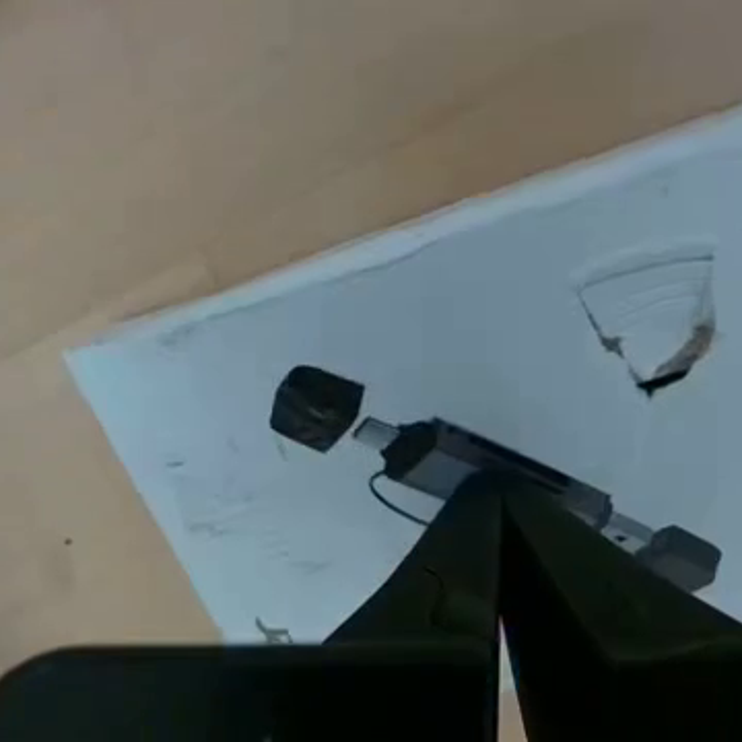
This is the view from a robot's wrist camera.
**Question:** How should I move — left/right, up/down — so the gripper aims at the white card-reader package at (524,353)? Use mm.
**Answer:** right by 5 mm, up by 25 mm

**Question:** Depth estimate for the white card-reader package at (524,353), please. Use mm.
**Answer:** 100 mm

